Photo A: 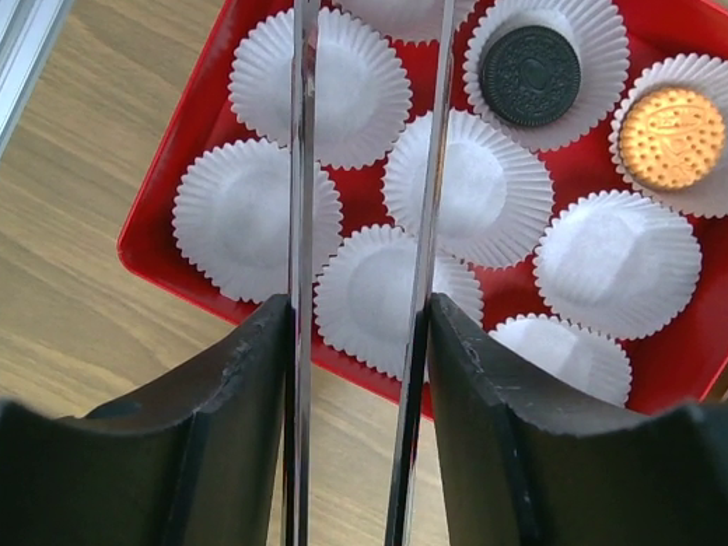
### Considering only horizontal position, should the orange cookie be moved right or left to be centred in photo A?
left

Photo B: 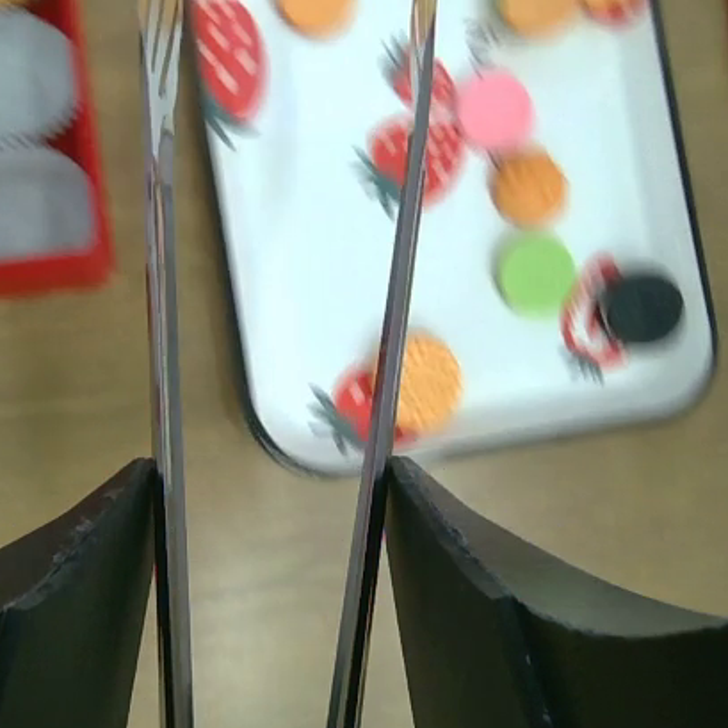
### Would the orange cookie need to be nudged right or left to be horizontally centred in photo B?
left

